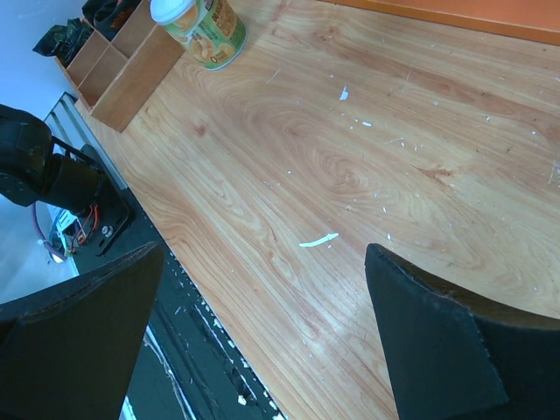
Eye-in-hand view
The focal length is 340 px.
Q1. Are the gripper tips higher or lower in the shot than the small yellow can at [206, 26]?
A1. lower

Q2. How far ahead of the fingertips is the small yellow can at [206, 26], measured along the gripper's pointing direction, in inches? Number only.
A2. 12.2

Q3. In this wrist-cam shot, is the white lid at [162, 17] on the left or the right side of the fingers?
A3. left

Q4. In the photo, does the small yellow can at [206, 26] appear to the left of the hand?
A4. yes

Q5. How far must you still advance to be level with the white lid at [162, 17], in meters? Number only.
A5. 0.305

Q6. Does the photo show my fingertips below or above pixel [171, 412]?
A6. above

